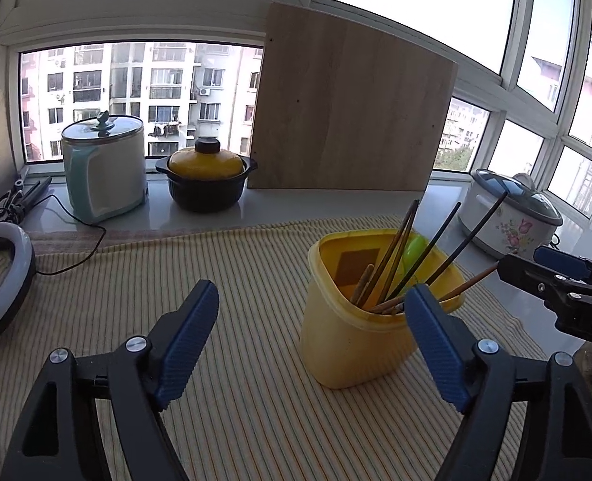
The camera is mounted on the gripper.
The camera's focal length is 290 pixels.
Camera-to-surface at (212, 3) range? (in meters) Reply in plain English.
0.422 m or so.
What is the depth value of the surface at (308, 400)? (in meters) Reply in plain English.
Close to 0.278 m.
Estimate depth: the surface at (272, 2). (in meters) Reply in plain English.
The depth is 0.455 m.
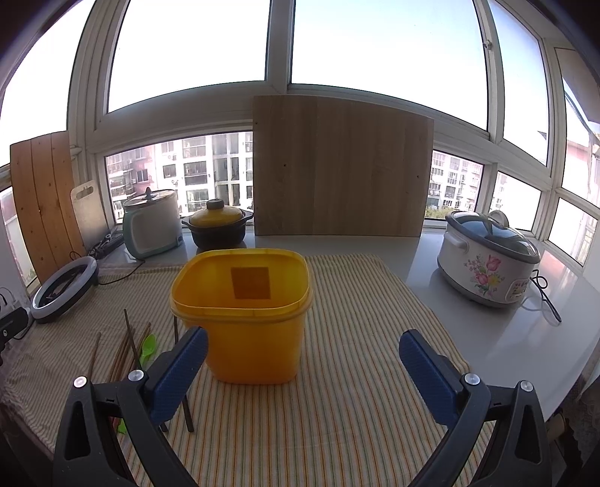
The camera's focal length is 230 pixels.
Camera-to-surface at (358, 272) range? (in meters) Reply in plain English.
0.507 m or so.
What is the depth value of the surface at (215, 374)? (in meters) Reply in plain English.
Close to 0.255 m.
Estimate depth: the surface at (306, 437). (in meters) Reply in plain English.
The depth is 0.204 m.
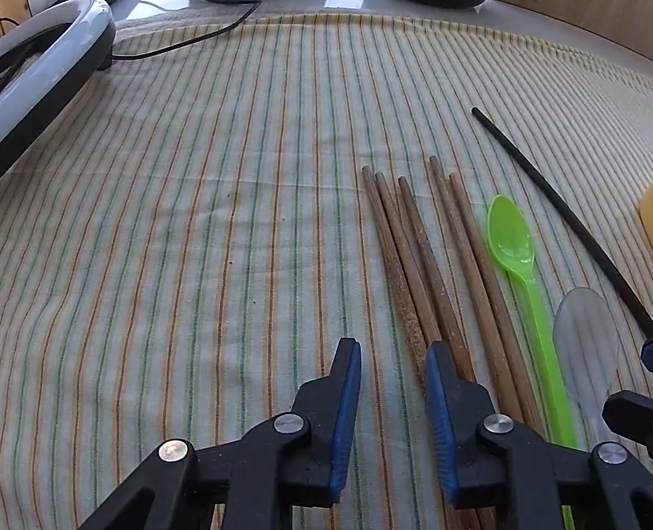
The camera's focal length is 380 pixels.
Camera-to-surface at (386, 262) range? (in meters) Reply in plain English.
0.154 m or so.
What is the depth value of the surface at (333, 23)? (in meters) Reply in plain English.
Close to 0.274 m.
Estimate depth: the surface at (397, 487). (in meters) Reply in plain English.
The depth is 0.109 m.
